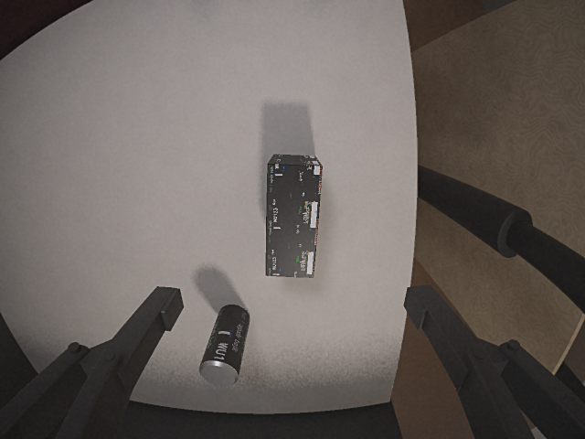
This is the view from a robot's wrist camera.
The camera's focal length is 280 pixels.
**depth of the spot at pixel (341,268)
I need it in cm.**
It's roughly 41.4 cm from the lens.

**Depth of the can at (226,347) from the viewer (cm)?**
34.0 cm or so.

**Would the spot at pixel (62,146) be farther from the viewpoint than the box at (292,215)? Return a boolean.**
True

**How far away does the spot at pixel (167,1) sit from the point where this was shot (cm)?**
About 28.4 cm.

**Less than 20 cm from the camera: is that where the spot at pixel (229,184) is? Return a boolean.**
False

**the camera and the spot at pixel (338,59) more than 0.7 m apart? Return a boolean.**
False

